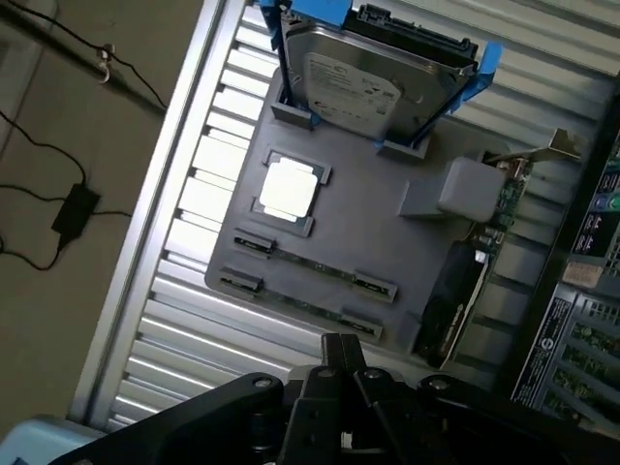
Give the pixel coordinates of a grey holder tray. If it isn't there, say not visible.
(387,228)
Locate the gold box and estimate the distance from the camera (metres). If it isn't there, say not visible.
not visible
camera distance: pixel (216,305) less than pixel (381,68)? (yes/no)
No
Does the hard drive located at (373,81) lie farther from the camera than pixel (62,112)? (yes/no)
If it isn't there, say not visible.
No
